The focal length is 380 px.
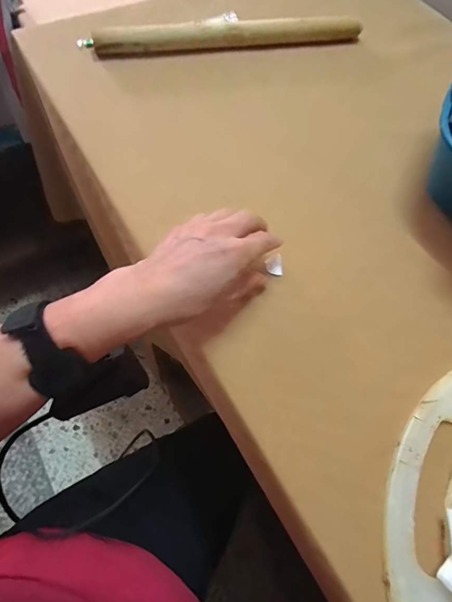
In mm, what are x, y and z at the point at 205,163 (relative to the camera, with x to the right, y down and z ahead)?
(-24, -159, 442)

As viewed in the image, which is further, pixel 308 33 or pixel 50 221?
pixel 50 221

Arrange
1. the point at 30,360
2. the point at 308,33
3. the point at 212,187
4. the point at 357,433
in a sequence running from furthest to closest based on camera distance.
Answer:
the point at 308,33, the point at 212,187, the point at 357,433, the point at 30,360

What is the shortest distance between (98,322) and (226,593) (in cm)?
87.7

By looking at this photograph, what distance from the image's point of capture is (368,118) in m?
0.477

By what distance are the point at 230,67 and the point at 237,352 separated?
373mm

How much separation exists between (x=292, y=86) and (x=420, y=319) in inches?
12.95

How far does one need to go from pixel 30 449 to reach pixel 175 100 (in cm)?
88.1

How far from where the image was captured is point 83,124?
0.428 metres

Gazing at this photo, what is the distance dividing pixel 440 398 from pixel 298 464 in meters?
0.129

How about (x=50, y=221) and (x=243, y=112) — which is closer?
(x=243, y=112)

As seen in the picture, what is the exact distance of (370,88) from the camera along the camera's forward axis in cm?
49.7

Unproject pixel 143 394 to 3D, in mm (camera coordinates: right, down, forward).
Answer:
(-222, 252, 1018)

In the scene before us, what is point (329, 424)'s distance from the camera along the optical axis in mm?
306

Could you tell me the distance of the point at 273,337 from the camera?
329mm

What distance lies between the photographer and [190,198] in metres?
0.436

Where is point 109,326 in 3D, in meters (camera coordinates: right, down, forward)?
(-0.078, 0.017, 0.256)

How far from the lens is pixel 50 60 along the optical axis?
1.559 ft

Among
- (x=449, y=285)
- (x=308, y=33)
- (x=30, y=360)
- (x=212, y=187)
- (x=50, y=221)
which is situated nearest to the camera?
(x=30, y=360)

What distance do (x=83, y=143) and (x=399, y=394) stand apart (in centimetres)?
40.3

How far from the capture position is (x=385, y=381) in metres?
0.324

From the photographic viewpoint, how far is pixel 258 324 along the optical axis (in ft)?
1.091

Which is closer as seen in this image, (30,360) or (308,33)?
(30,360)
